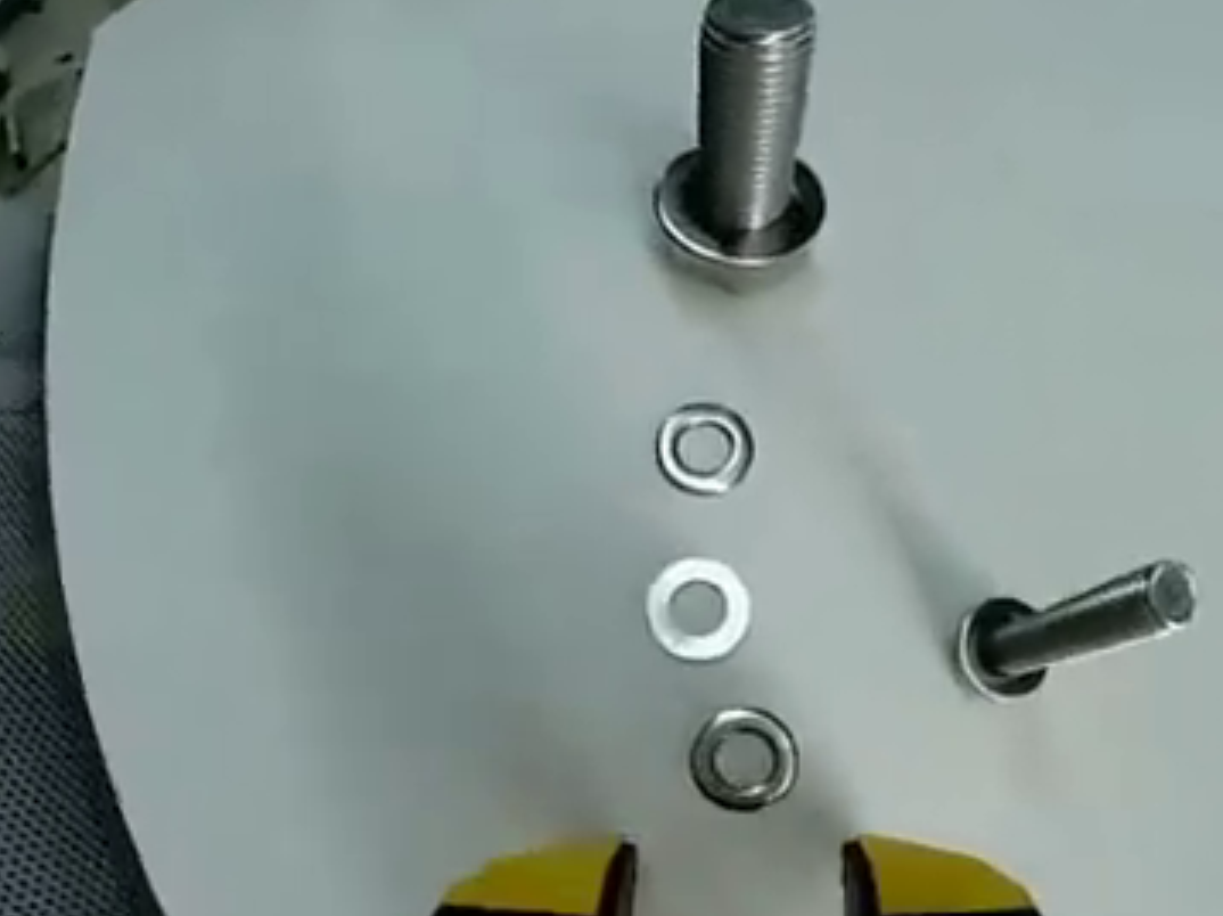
(1) When the thick bolt seen at <1016, 640> is pulled away from the washer seen at <698, 572>, which side of the thick bolt seen at <1016, 640> goes last, right or left?
Solution: Left
(2) Of two statements, 'the thick bolt seen at <1016, 640> is left of the centre' and 'the thick bolt seen at <1016, 640> is right of the centre', which is true, the second or the first?
Solution: The second
